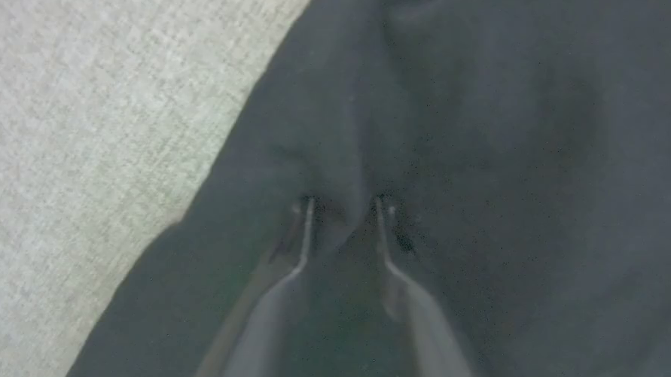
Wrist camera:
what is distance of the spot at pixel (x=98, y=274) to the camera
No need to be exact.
Estimated at 0.11m.
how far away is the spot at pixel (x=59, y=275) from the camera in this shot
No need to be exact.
Maybe 0.11m.
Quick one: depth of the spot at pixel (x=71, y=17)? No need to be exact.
Maybe 0.09m.
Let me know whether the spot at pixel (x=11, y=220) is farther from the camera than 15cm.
no
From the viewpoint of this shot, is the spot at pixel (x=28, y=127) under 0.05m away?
no
